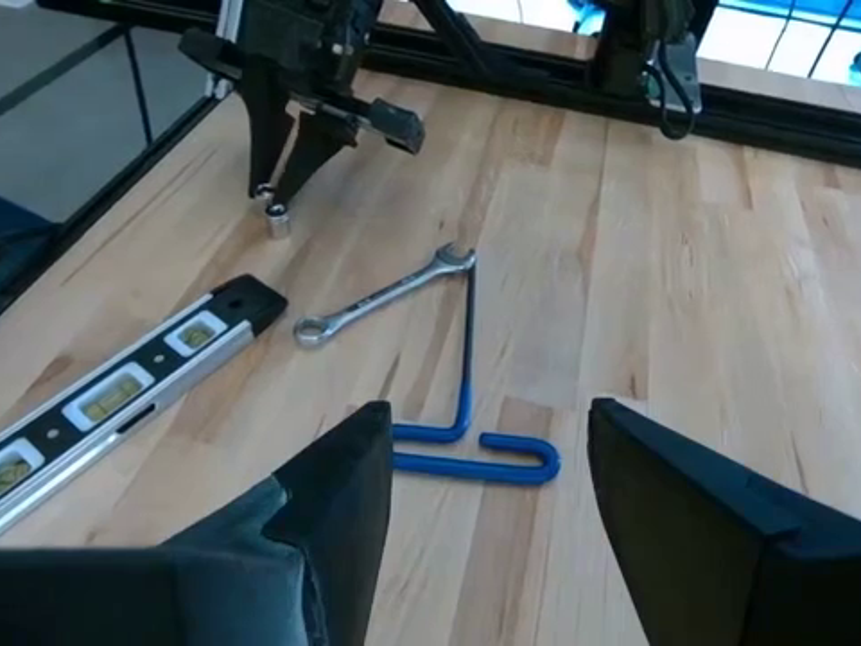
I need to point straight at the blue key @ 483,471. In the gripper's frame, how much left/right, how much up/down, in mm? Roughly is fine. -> 12 millimeters right; 127 millimeters down
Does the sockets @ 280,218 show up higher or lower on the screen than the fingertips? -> higher
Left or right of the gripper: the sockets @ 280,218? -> left
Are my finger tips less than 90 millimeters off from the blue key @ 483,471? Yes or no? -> no
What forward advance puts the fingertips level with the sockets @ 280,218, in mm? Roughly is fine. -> 326 millimeters
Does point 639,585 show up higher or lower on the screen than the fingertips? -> lower
